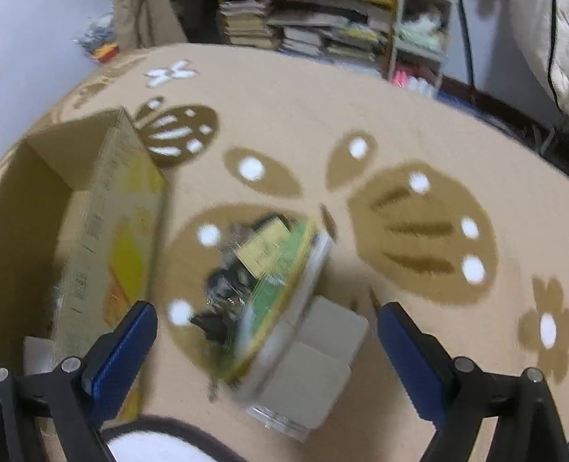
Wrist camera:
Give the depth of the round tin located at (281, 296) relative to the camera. In this image, the depth of the round tin located at (281, 296) is roughly 18.8 cm.
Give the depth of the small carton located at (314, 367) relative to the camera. In this image, the depth of the small carton located at (314, 367) is roughly 17.1 cm.
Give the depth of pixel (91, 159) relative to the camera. In this image, the depth of pixel (91, 159) is roughly 23.6 cm.
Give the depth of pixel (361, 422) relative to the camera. In this image, the depth of pixel (361, 422) is roughly 17.6 cm.
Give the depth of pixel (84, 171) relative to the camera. In this image, the depth of pixel (84, 171) is roughly 25.1 cm.
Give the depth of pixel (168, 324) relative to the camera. In this image, the depth of pixel (168, 324) is roughly 21.9 cm.
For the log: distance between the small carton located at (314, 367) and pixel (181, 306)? The distance from the small carton located at (314, 367) to pixel (181, 306) is 12.3 cm.
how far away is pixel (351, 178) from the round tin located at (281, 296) The distance separating the round tin located at (281, 296) and pixel (351, 178) is roughly 15.0 cm.
